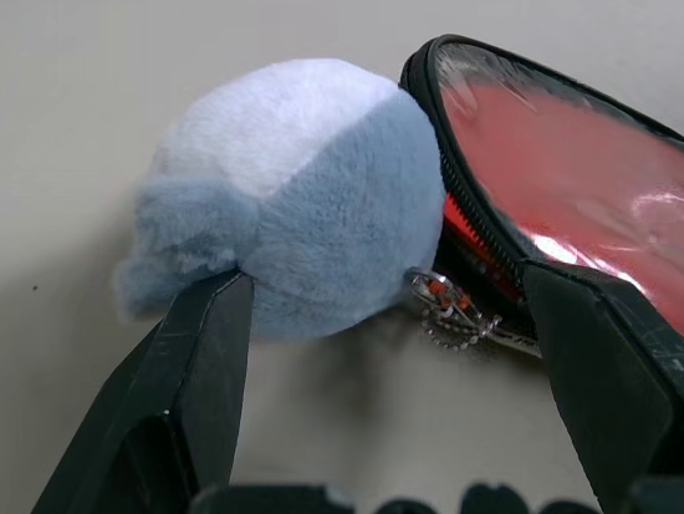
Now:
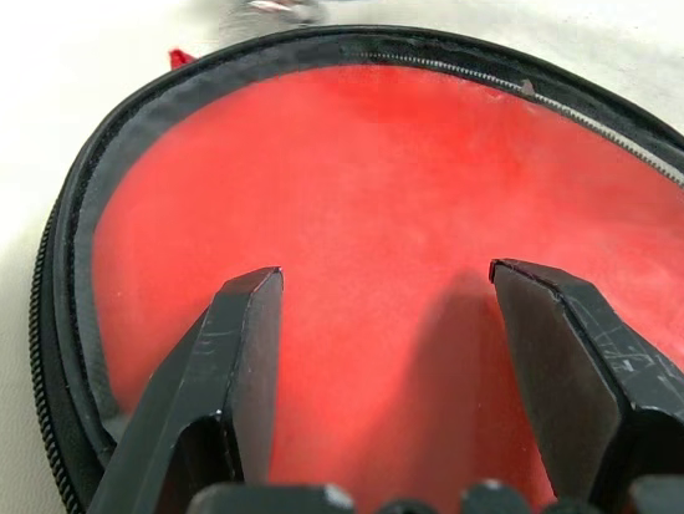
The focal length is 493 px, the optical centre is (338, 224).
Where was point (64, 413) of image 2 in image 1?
on the gripper
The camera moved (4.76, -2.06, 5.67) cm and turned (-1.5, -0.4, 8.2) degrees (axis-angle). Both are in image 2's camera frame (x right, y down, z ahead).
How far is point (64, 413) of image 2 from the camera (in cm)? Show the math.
Match in image 1: it moves with the camera, so can't triangulate
Depth ~ 8.2 cm
